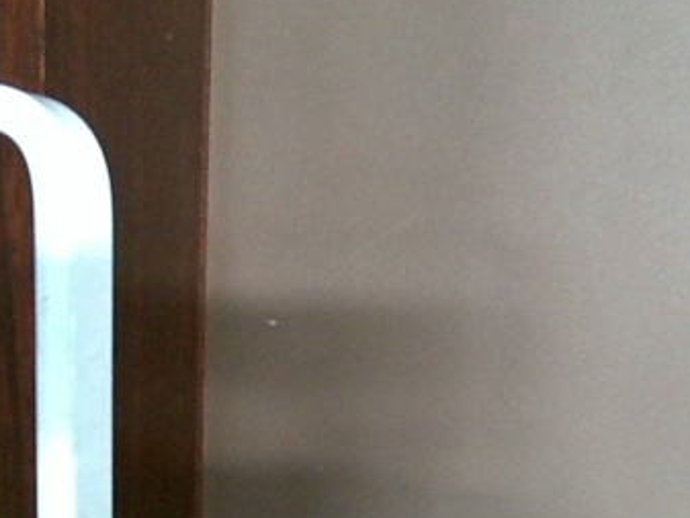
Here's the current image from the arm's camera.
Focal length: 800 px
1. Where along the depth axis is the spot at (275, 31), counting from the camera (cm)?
Depth: 28.1 cm.
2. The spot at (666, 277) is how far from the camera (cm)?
Depth: 24.7 cm.
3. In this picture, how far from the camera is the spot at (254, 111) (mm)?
Estimated at 284 mm.
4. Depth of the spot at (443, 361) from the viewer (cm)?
I'd say 26.8 cm.
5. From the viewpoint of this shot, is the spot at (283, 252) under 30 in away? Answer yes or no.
Yes
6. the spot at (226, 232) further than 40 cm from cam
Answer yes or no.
No
